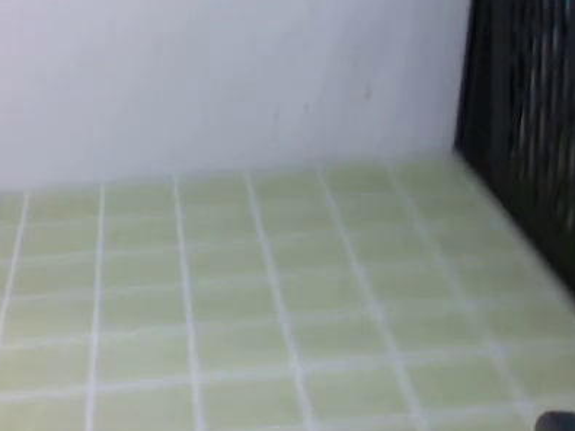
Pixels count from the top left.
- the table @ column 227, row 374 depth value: 42 cm.
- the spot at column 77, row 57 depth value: 57 cm.
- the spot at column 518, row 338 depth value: 45 cm.
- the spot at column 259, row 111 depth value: 61 cm.
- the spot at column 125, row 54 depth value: 57 cm.
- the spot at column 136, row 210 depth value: 58 cm.
